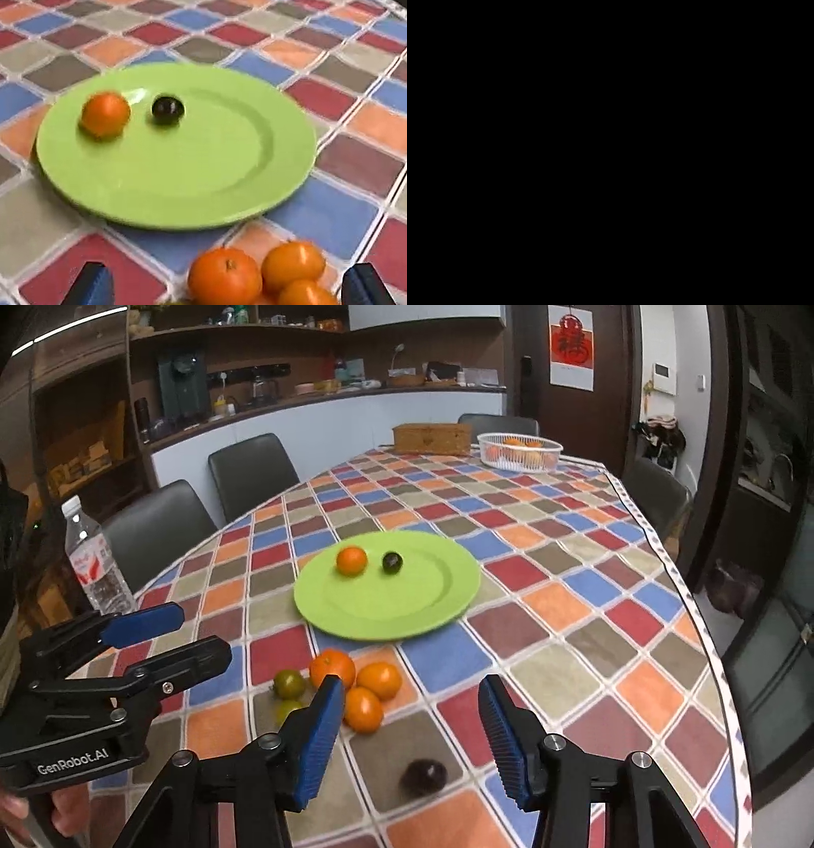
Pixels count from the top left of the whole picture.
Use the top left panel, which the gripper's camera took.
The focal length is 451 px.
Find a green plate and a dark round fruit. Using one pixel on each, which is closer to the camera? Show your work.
Green plate: at (204, 196), depth ≈ 31.0 cm
Dark round fruit: at (168, 109), depth ≈ 37.2 cm
Depths: 31.0 < 37.2
Closer to the camera: green plate
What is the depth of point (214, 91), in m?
0.421
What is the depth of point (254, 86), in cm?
42.3
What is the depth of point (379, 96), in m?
0.475
